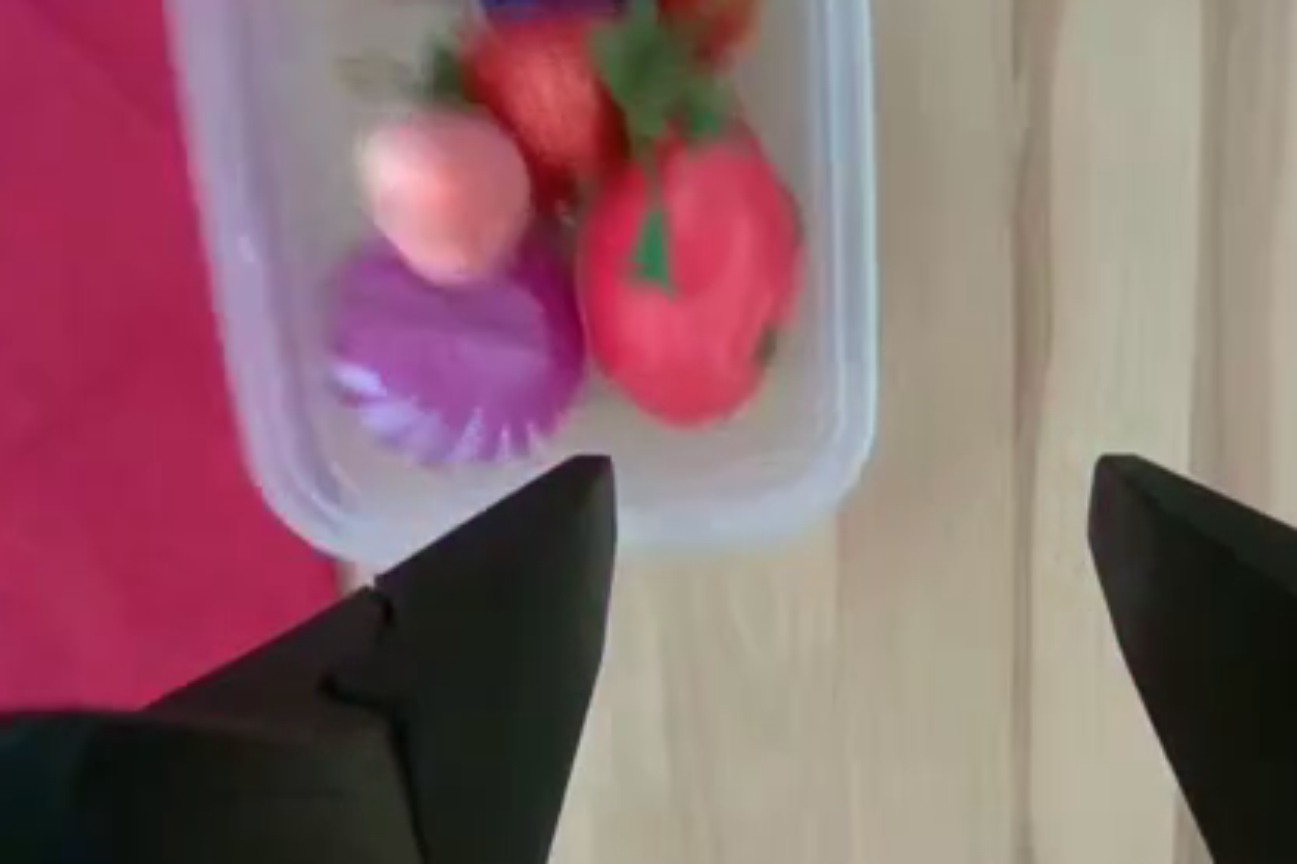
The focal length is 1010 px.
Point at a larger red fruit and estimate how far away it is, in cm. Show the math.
Position in the image: (687, 263)
Edges: (665, 145), (719, 414)
Apparent size = sqrt((719 - 665)^2 + (414 - 145)^2) = 274 px
Real size ≈ 5.6 cm
Depth = focal length * real size / apparent size = 1010 * 5.6 / 274 = 20.6 cm
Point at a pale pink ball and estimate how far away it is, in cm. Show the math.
Position in the image: (444, 179)
Edges: (422, 113), (478, 279)
Apparent size = sqrt((478 - 422)^2 + (279 - 113)^2) = 175 px
Real size ≈ 3.1 cm
Depth = focal length * real size / apparent size = 1010 * 3.1 / 175 = 17.9 cm
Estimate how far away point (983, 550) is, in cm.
25.8
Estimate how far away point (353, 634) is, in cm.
6.7
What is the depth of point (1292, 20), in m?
0.24
